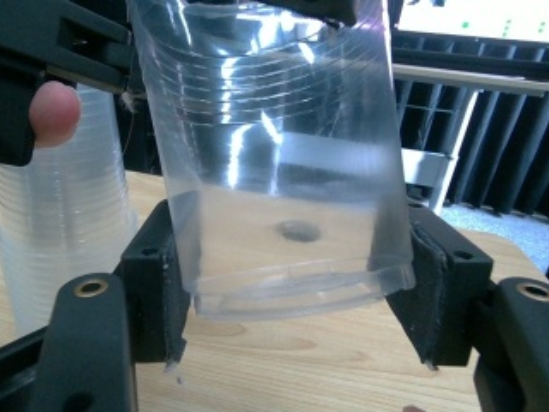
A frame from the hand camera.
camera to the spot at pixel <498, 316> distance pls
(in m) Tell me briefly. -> Maybe 0.073 m.
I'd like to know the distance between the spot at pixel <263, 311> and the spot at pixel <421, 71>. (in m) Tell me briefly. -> 1.204 m
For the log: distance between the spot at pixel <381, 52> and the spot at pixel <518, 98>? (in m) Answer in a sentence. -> I'd say 2.214 m.
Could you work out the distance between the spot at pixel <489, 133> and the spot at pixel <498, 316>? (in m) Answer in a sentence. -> The distance is about 2.237 m.
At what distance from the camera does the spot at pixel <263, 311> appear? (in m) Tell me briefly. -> 0.081 m.
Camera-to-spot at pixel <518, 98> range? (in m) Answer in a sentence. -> The camera is 1.897 m from the spot at pixel <518, 98>.
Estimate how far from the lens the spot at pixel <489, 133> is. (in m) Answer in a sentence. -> I'd say 1.997 m.
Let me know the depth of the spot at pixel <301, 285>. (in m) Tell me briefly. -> 0.081 m or so.
